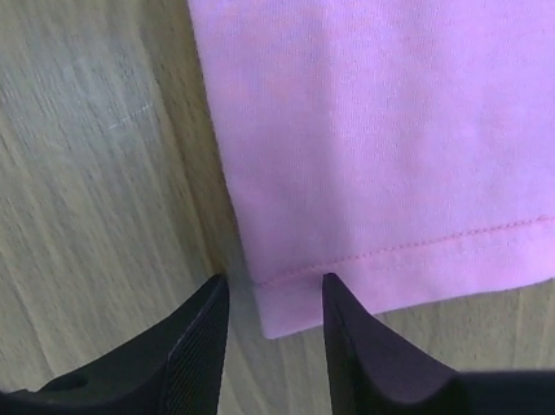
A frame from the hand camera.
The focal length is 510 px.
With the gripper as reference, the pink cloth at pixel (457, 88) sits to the right.
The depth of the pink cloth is 0.128 meters.
